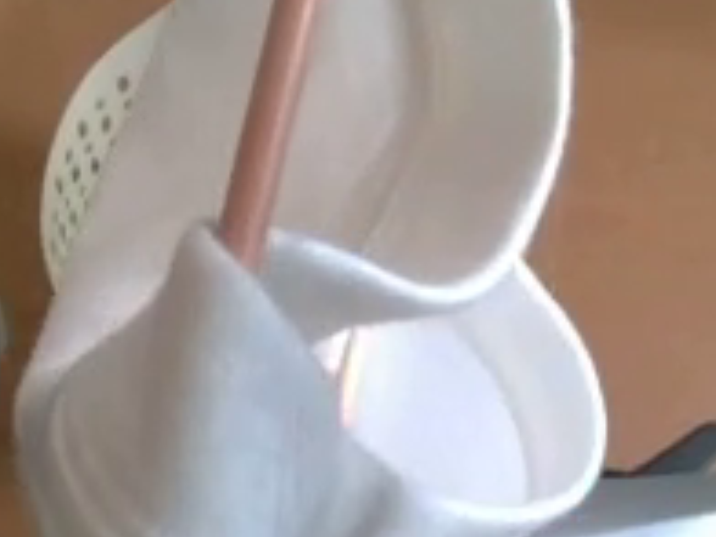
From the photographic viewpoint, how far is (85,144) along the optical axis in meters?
1.209

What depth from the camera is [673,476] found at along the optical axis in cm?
112.2

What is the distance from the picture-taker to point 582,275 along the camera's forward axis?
1480 millimetres

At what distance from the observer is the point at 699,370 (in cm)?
142.3

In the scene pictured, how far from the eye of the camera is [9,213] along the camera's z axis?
1.437 metres

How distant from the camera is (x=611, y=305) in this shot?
1463 millimetres

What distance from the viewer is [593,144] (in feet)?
5.104
